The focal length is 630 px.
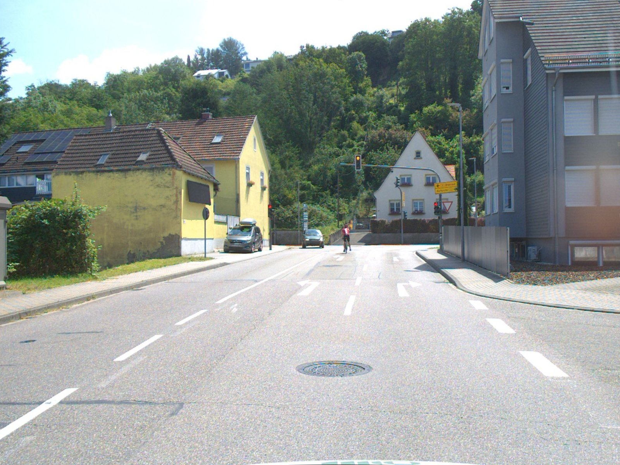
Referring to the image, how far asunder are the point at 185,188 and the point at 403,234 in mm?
33503

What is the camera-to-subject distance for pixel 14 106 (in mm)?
13581

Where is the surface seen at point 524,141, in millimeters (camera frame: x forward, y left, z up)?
(28514, -9898, 4030)

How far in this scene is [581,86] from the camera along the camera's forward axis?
943 inches

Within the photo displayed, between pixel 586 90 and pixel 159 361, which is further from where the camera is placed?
pixel 586 90

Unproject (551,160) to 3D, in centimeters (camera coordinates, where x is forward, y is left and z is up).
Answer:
(2412, -949, 268)

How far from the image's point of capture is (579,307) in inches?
487

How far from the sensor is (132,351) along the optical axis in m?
8.61

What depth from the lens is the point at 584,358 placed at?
7.50 metres

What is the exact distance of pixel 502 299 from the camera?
46.0ft

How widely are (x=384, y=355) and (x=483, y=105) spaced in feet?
91.3

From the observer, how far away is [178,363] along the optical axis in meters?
7.44

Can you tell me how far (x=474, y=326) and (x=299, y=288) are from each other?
708cm

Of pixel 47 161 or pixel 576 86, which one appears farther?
pixel 47 161

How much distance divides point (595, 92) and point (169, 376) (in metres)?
22.3

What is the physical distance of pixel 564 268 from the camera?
2018cm

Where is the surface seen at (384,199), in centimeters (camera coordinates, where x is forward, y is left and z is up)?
(6922, -828, 350)

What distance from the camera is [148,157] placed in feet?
116

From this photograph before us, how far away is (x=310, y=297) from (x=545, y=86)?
15281mm

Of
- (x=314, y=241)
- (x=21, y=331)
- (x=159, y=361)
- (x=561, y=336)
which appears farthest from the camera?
(x=314, y=241)

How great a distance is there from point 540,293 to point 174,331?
29.4ft

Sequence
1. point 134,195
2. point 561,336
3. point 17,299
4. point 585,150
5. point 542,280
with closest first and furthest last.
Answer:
point 561,336 < point 17,299 < point 542,280 < point 585,150 < point 134,195

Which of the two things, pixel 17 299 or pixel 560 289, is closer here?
pixel 17 299
